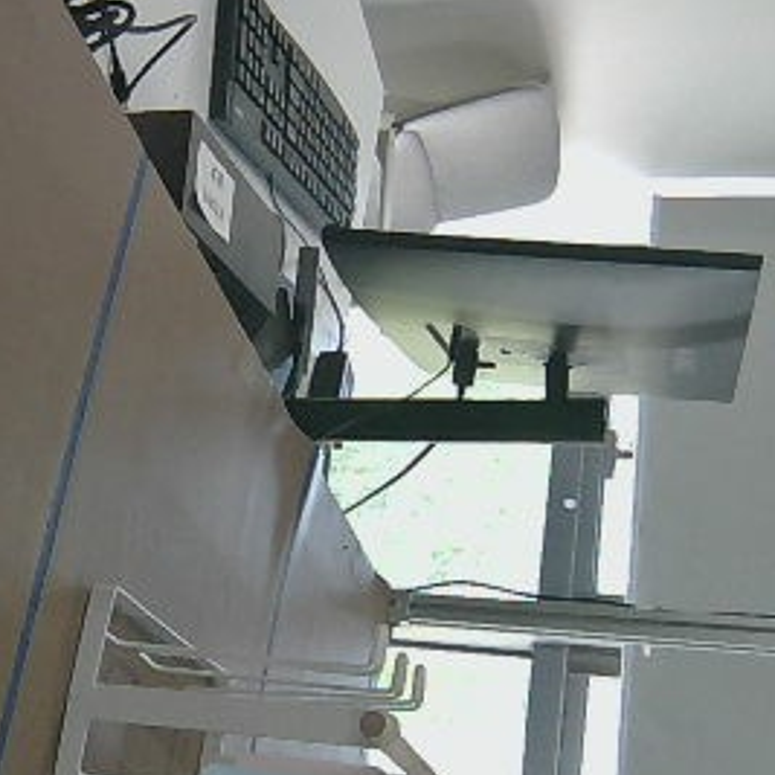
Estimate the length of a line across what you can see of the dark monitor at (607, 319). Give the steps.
Real size ≈ 31.6 cm
Edge pixels: (357, 303), (748, 329)
Size in pixels = √((748 - 357)² + (329 - 303)²) = 392 px
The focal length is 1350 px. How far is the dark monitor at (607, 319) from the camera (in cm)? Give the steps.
Distance = focal length · real size / size in pixels = 1350 · 31.6 / 392 = 108.8 cm
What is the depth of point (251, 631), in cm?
101.9
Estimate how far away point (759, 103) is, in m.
2.487
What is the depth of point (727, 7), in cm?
226.9
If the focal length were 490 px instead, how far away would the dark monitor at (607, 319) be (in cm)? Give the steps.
Distance = focal length · real size / size in pixels = 490 · 31.6 / 392 = 39.5 cm
